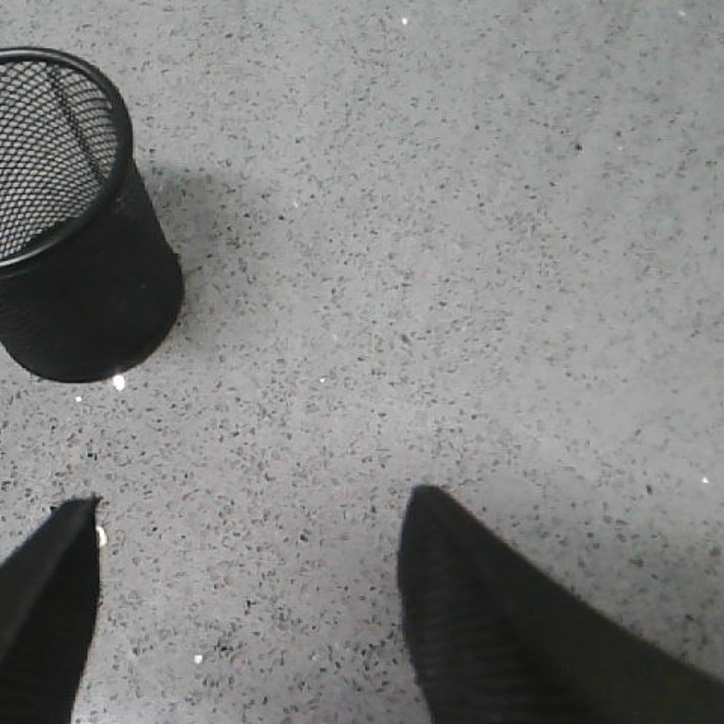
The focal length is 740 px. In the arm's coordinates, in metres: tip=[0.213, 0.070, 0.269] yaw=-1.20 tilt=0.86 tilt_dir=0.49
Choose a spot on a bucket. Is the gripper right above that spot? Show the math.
Bucket: at (21, 227)
Going straight down, the gripper lands at: (324, 649)
Gap right in the picture ~ -0.116 m
Gap up in the picture ~ 0.173 m
Picture right, in the arm's axes = (cos(yaw), sin(yaw)) = (cos(-1.20), sin(-1.20)) = (0.362, -0.932)
Picture up, in the arm's axes = (-sin(yaw), cos(yaw)) = (0.932, 0.362)
Move = gap right * picture right + gap up * picture up = -0.116 * (0.362, -0.932) + 0.173 * (0.932, 0.362) = (0.119, 0.171) m
Goal = tip + move = (0.213, 0.070) + (0.119, 0.171) = (0.332, 0.241) m
Distance to move = sqrt(0.119**2 + 0.171**2) = 0.208 m
Lined up (within 0.02 m)? 0.208 >= 0.02, so no
